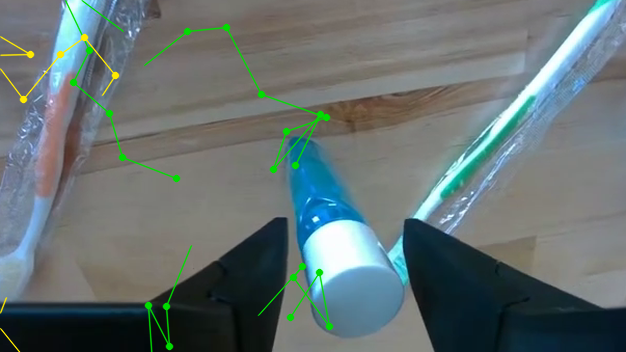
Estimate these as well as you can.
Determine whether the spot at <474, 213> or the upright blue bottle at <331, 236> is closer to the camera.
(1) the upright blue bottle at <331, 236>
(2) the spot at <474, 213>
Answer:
1
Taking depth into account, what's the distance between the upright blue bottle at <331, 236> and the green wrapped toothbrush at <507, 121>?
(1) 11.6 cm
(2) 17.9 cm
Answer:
1
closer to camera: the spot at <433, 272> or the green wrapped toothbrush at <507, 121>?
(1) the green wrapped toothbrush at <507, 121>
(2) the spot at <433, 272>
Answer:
2
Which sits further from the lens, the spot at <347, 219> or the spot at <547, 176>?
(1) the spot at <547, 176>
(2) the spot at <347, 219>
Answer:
1
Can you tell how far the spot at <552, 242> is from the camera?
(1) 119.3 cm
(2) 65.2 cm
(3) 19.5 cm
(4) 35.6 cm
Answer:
3
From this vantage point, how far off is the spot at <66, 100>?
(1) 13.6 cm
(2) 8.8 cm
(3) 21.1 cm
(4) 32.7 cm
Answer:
1
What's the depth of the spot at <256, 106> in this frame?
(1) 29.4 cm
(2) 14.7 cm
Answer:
2
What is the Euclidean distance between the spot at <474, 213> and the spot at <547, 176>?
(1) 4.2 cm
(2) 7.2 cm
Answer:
1
